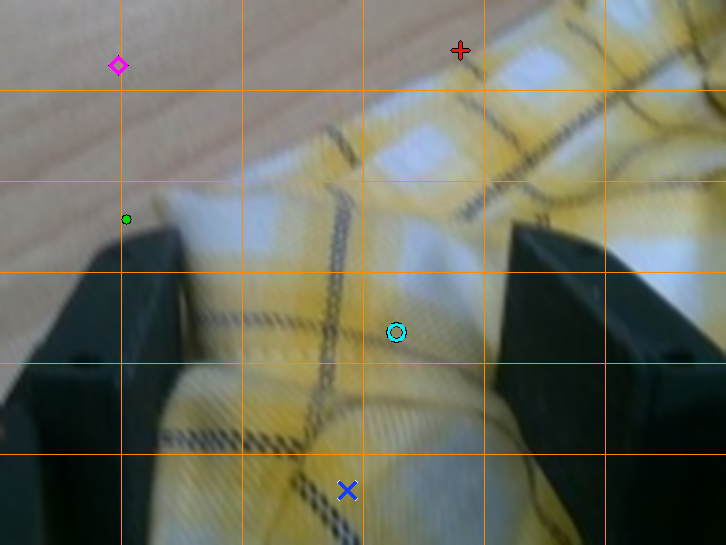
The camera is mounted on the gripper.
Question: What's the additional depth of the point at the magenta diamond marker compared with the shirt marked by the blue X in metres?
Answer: 0.048

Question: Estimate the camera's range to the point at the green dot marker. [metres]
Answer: 0.119

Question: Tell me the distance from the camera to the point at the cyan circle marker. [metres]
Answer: 0.099

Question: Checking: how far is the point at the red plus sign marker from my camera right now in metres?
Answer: 0.155

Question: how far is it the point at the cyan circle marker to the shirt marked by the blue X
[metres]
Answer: 0.021

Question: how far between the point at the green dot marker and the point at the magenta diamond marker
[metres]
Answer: 0.031

